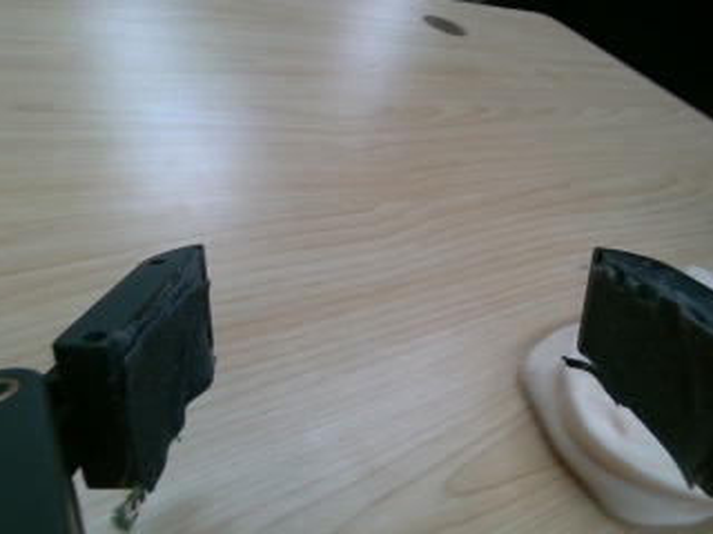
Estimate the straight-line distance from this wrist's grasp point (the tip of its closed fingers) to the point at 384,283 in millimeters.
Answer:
91

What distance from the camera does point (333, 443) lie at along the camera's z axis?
147 millimetres

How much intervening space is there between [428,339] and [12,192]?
0.169 m

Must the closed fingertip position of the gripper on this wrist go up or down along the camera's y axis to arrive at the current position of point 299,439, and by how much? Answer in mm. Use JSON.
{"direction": "down", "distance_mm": 45}

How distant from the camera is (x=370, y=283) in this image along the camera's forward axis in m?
0.202

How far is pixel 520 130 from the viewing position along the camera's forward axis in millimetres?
366

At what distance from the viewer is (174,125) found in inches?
9.45

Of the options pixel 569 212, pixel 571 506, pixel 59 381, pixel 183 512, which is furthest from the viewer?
pixel 569 212

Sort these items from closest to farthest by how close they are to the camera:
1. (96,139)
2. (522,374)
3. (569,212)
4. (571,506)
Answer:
(571,506)
(522,374)
(96,139)
(569,212)

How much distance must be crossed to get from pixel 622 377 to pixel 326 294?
0.118m

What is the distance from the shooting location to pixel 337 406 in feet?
0.513

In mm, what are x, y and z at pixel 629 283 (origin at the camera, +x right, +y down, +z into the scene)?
(49, 3, 87)

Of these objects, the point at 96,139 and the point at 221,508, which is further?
the point at 96,139

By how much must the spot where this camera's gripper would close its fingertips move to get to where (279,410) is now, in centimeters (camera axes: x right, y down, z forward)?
(-3.2, 3.8, 3.6)

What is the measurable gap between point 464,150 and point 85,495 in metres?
0.277

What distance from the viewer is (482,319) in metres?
0.206

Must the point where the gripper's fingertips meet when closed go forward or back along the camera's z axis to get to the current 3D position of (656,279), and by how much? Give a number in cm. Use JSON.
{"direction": "back", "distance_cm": 2.9}

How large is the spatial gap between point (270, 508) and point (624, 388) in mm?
92

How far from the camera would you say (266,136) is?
0.846 ft

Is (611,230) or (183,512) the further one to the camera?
(611,230)

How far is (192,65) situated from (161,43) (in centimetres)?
3.0

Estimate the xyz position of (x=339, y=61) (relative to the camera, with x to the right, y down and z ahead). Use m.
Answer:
(-0.013, -0.153, 0.357)

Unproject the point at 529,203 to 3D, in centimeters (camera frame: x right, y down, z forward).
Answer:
(10.2, -3.8, 28.9)

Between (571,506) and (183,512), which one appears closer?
(183,512)

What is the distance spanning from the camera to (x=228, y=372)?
153 mm

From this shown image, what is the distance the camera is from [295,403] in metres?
0.152

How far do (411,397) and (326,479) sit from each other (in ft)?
0.142
